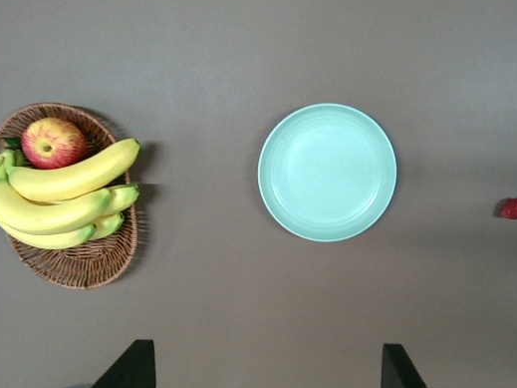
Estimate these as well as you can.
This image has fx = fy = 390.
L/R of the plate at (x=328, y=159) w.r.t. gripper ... right
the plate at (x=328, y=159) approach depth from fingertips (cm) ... 41.3
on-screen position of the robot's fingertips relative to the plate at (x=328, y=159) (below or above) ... below
